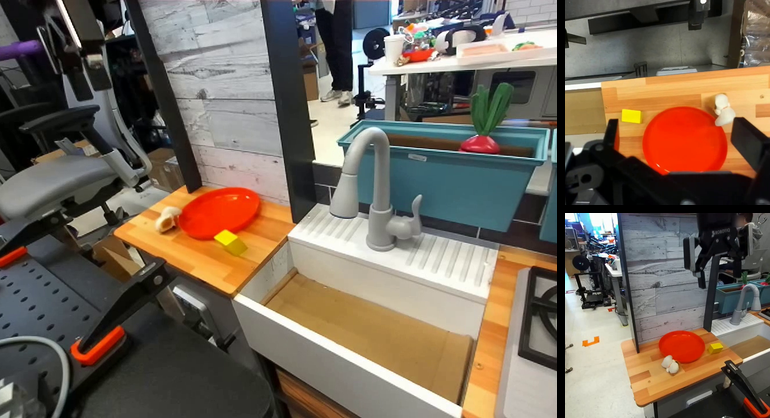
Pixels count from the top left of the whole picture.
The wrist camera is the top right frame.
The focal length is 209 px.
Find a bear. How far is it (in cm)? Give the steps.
Location: (725, 114)
Edges: (724, 94), (725, 124)
Size in the image = sqrt((725 - 724)^2 + (124 - 94)^2) = 30 px
True size: about 6.2 cm
Distance from the camera = focal length * true size / size in the image = 209 * 6.2 / 30 = 43.2 cm
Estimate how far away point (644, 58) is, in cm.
102.9
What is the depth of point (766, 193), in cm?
7.0
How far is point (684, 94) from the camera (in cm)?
46.3
